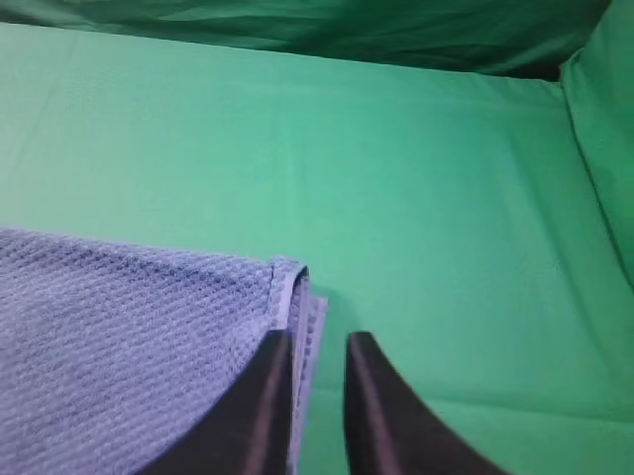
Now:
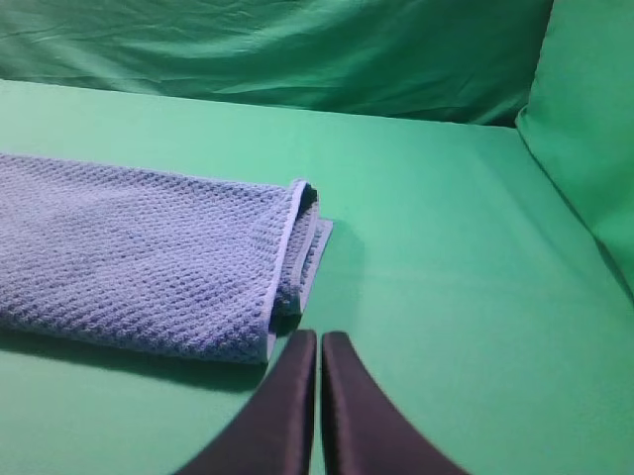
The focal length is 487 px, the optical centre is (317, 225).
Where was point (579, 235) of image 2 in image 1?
[620, 299]
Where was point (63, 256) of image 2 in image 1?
[1, 427]
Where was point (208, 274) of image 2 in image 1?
hidden
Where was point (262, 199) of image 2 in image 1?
[238, 288]
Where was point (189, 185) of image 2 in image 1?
[142, 268]
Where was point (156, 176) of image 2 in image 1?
[96, 255]
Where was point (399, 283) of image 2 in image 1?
hidden
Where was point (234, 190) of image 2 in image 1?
[201, 274]
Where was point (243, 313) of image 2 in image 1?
out of view
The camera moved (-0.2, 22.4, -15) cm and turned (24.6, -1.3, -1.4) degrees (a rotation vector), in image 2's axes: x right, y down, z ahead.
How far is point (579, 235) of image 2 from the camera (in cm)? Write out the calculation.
In image 1: (620, 299)
Lens distortion: small
With the camera's turn undone = (620, 299) rotated by (-24.6, 1.3, 1.4) degrees = (690, 558)
Shift in y = 558 - 235 = 323 px
Pixels from centre = 558 - 225 = 333 px
Depth = (focal length × move down - pixels from centre × move ahead) / shift = (487 × 22.4 - 333 × (-15)) / 323 = (10908.8 - (-4995)) / 323 = 15903.8 / 323 = 49.2 cm
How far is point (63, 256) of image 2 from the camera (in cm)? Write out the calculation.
In image 1: (1, 427)
Lens distortion: small
With the camera's turn undone = (1, 427) rotated by (-24.6, 1.3, 1.4) degrees = (-99, 730)
Shift in y = 730 - 256 = 474 px
Pixels from centre = 730 - 225 = 505 px
Depth = (focal length × move down - pixels from centre × move ahead) / shift = (487 × 22.4 - 505 × (-15)) / 474 = (10908.8 - (-7575)) / 474 = 18483.8 / 474 = 39.0 cm
